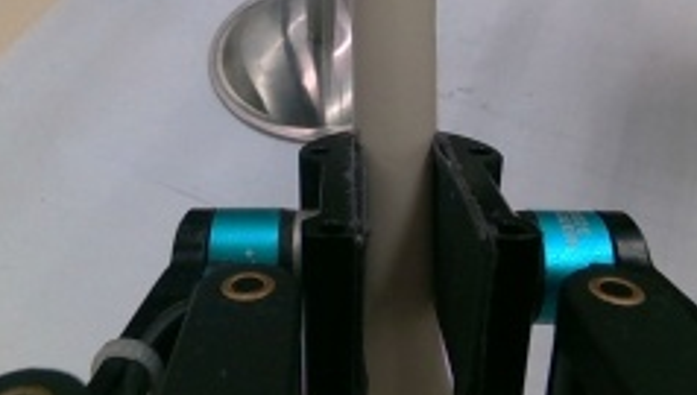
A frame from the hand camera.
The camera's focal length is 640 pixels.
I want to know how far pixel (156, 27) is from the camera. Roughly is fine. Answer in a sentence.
The estimated depth of pixel (156, 27) from the camera is 43 centimetres.
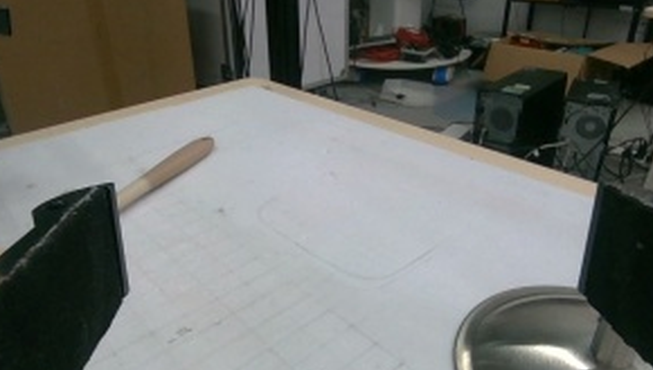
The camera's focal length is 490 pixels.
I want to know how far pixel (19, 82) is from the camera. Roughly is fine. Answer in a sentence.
The estimated depth of pixel (19, 82) from the camera is 164 centimetres.
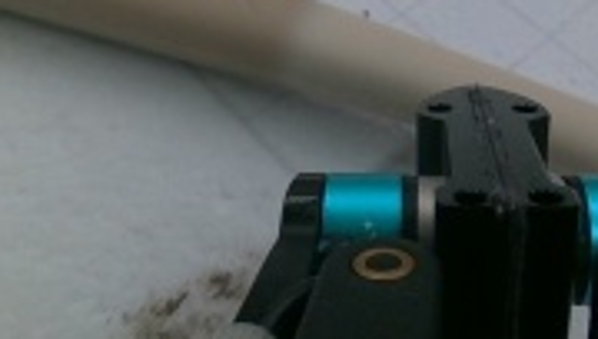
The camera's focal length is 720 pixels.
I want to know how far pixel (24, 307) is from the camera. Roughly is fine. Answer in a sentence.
The estimated depth of pixel (24, 307) from the camera is 11 centimetres.
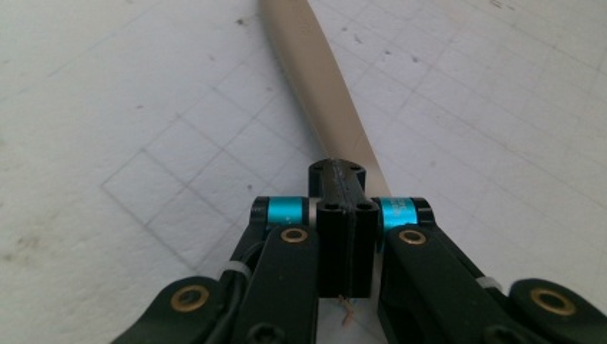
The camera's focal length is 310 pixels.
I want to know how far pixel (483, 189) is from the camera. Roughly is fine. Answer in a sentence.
The estimated depth of pixel (483, 189) from the camera is 13 centimetres.
